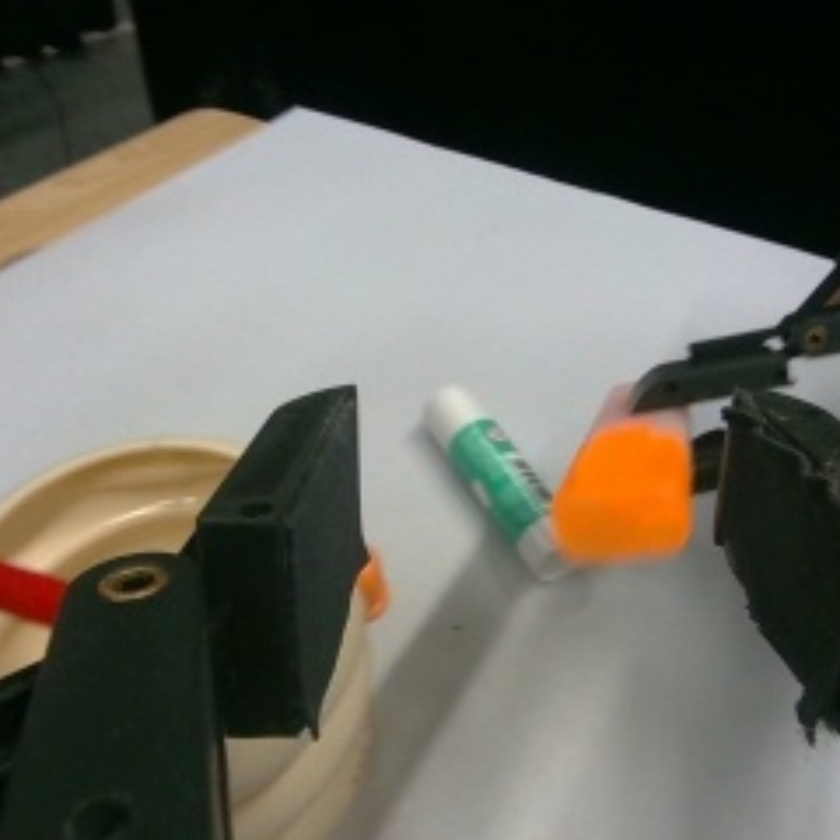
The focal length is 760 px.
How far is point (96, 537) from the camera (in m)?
0.211
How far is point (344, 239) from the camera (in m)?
0.473
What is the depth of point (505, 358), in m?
0.400
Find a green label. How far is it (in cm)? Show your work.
Position in the image: (495, 470)
Edge pixels: (476, 495), (523, 459)
Size in pixels = √((523 − 476)² + (495 − 459)²) = 59 px
Actual size ≈ 2.4 cm
Depth = focal length × actual size / size in pixels = 760 × 2.4 / 59 = 30.9 cm
